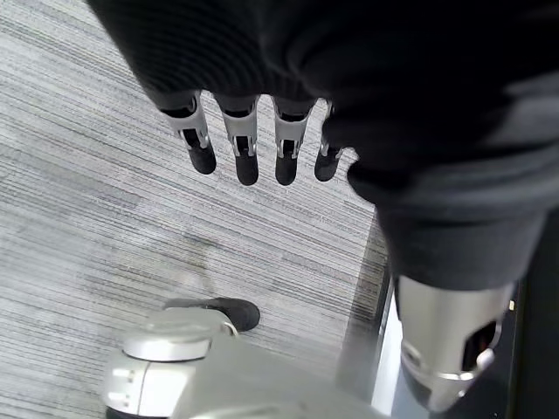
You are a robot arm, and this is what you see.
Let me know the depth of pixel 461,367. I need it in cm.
7.5 centimetres

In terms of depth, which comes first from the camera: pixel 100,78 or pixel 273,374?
pixel 273,374

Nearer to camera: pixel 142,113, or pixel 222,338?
pixel 222,338

